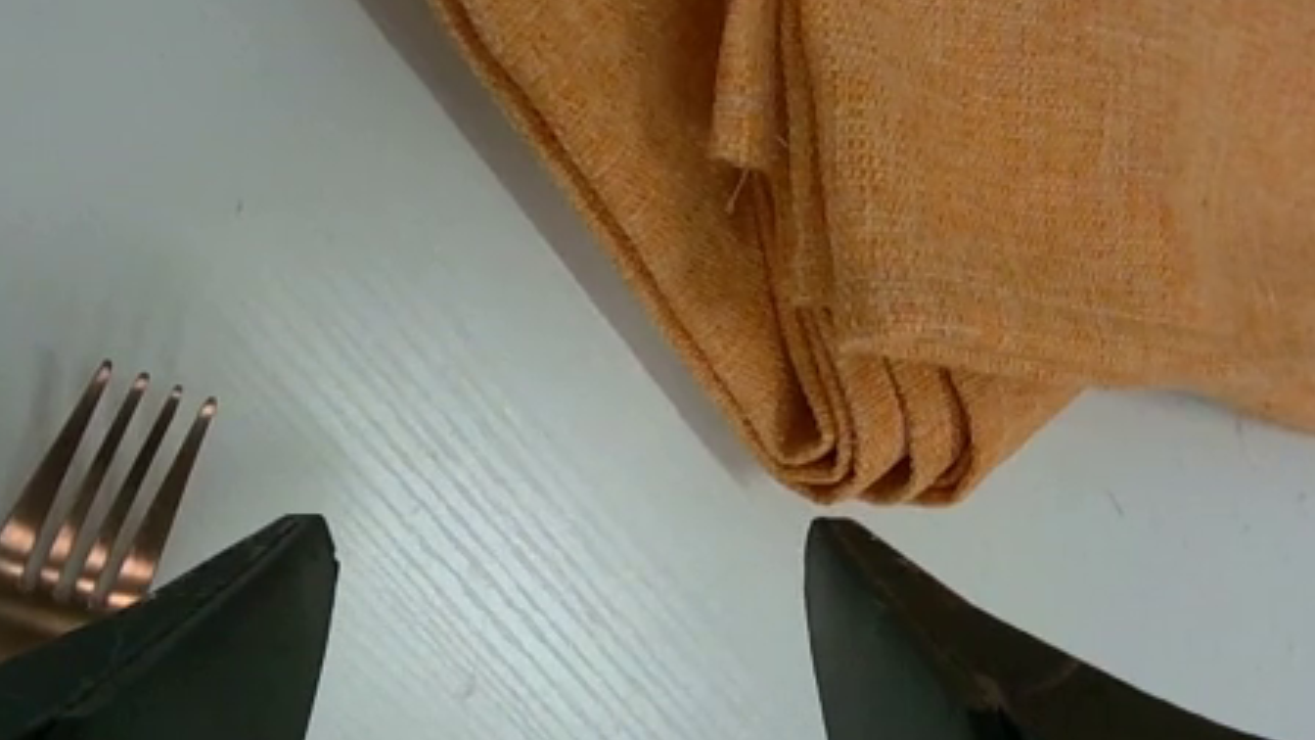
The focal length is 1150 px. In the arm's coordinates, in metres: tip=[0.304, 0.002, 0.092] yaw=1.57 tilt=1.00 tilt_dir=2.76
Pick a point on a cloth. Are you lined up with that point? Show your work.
Cloth: pixel (1093, 77)
Spot straight below the gripper: (377, 500)
Offset right in the image ≈ 0.148 m
Offset up in the image ≈ 0.091 m
Image right, in the arm's axes = (cos(yaw), sin(yaw)) = (cos(1.57), sin(1.57)) = (0.001, 1.000)
Image up, in the arm's axes = (-sin(yaw), cos(yaw)) = (-1.000, 0.001)
Move = offset right × image right + offset up × image up = 0.148 × (0.001, 1.000) + 0.091 × (-1.000, 0.001) = (-0.091, 0.148) m
Goal = tip + move = (0.304, 0.002) + (-0.091, 0.148) = (0.213, 0.150) m
Length of the move = √((-0.091)² + 0.148²) = 0.174 m
Lined up (within 0.02 m)? 0.174 ≥ 0.02, so no
